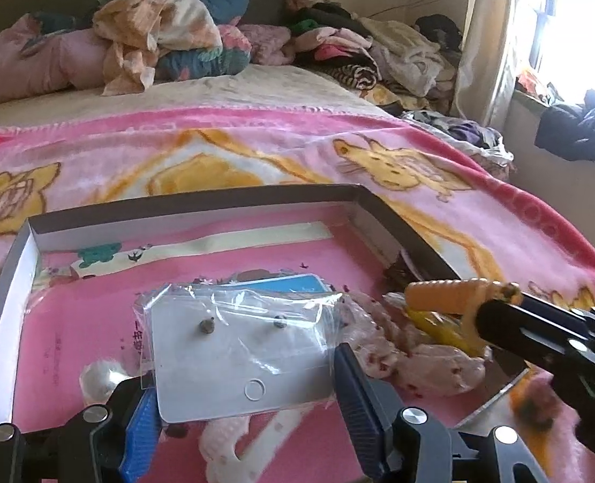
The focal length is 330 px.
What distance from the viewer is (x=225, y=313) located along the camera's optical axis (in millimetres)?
101

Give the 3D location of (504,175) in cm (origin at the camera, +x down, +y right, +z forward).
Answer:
(-30.5, 91.1, 121.9)

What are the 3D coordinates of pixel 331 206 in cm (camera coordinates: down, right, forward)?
(-3.3, 3.3, 31.1)

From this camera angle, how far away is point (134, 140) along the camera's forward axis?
15.71 inches

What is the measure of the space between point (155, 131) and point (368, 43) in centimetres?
142.2

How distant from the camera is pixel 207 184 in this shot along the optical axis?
336 millimetres

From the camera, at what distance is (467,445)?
64 millimetres

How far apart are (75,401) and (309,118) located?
0.595m

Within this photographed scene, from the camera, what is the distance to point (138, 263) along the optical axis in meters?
0.225

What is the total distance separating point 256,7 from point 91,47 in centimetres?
109.9

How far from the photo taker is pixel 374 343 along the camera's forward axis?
0.541 feet

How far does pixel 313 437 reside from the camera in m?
0.146

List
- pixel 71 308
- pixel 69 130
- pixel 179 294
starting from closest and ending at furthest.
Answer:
pixel 179 294
pixel 71 308
pixel 69 130

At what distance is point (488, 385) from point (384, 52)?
1682mm

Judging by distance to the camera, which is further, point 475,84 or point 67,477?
point 475,84

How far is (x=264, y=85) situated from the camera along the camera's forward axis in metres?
0.916

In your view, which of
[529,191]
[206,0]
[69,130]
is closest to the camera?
[69,130]

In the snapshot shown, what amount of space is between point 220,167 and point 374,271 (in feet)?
0.719

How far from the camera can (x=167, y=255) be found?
23.7 cm

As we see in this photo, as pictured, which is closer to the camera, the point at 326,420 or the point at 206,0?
the point at 326,420

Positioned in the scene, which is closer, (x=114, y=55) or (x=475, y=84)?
(x=114, y=55)

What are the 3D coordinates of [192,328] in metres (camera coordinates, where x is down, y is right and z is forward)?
(0.026, -0.032, 0.094)

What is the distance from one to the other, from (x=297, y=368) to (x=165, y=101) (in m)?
0.756
